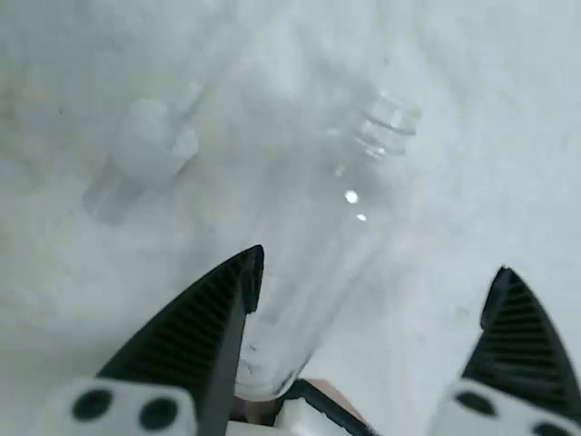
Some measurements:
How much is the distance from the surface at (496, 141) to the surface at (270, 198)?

8.5 centimeters

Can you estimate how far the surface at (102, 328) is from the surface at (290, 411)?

9.8 centimeters

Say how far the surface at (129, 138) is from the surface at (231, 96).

4.2 centimeters

